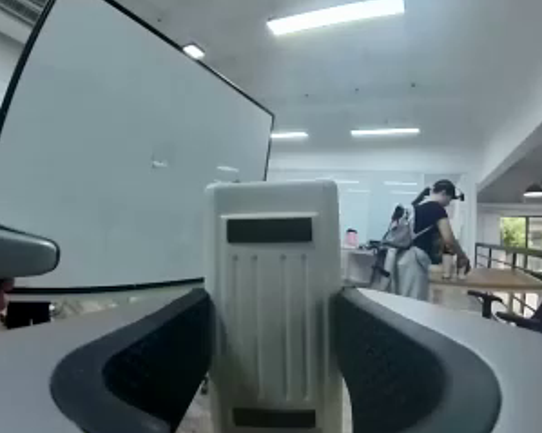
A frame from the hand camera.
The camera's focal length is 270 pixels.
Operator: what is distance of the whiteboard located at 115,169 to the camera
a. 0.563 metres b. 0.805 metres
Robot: b. 0.805 metres
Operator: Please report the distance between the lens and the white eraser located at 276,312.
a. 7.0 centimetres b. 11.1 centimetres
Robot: b. 11.1 centimetres
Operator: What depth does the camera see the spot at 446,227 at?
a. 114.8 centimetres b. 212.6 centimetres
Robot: b. 212.6 centimetres
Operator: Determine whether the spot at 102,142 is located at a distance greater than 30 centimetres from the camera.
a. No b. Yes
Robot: b. Yes
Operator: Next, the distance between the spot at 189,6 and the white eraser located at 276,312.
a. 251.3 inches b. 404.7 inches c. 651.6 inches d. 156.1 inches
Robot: d. 156.1 inches
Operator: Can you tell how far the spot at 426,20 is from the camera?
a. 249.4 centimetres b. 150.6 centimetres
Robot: a. 249.4 centimetres
